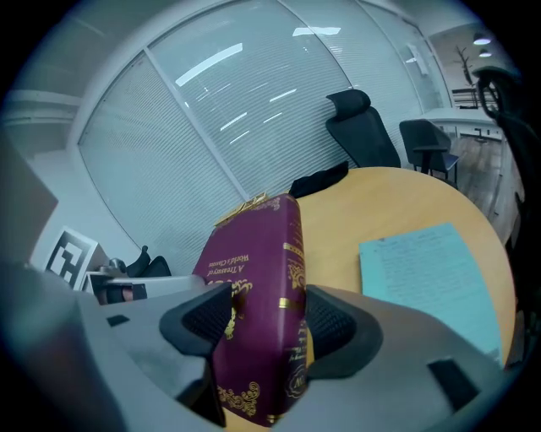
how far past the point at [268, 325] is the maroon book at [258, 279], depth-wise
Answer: 1.0 in
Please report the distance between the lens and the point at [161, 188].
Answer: 27.0 in
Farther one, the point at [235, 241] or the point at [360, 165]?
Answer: the point at [360, 165]
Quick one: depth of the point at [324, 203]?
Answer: 16.4 in
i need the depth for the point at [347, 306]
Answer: 2.0 in
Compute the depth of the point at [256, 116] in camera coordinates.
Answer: 24.5 in
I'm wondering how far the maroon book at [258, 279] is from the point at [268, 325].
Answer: 1.4 in
